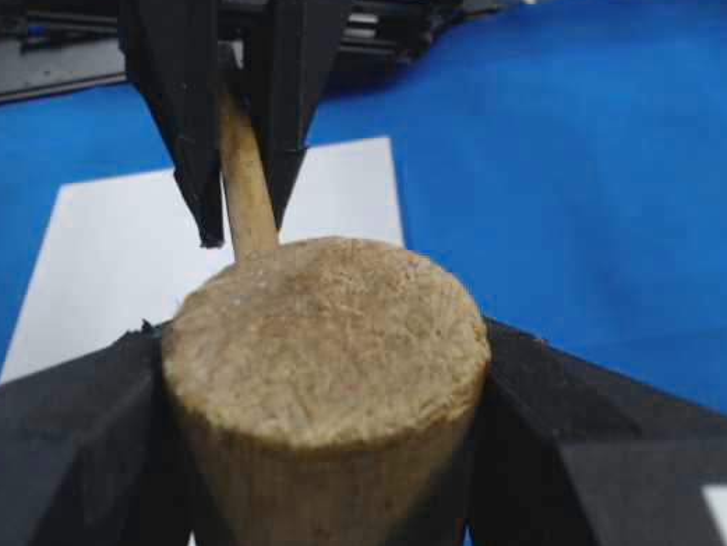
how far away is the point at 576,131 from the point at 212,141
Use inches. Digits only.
14.6

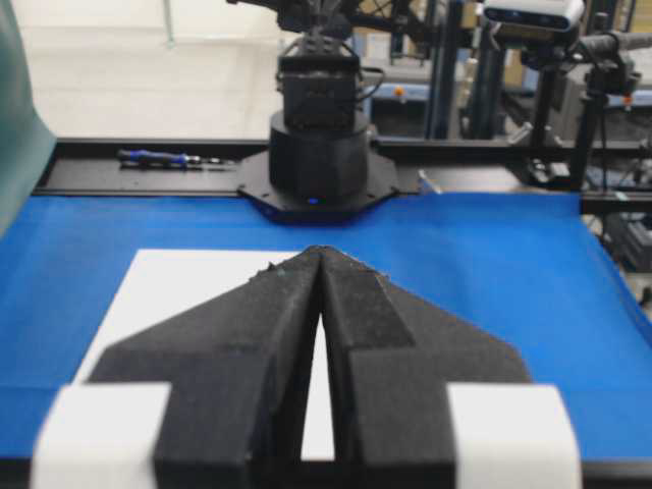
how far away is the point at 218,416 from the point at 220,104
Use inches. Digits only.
122.6

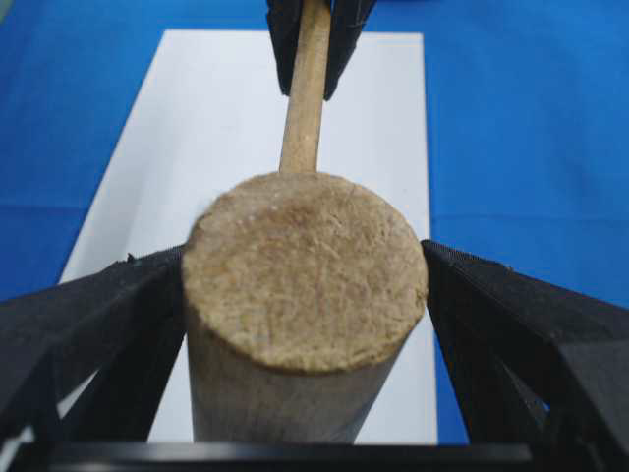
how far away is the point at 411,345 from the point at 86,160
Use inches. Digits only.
10.3

